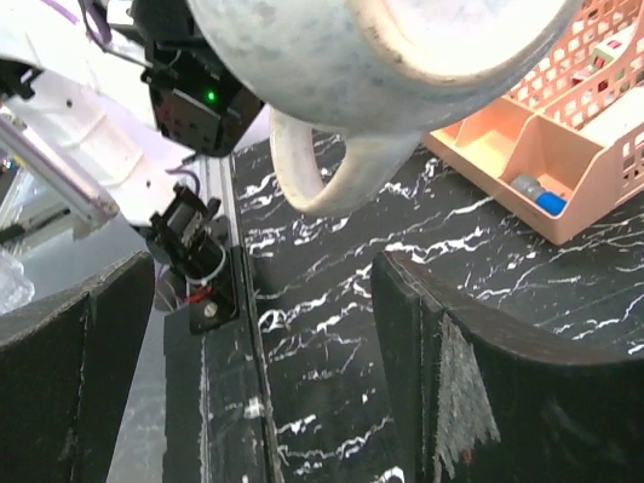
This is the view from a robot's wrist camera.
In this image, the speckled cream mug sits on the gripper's right.
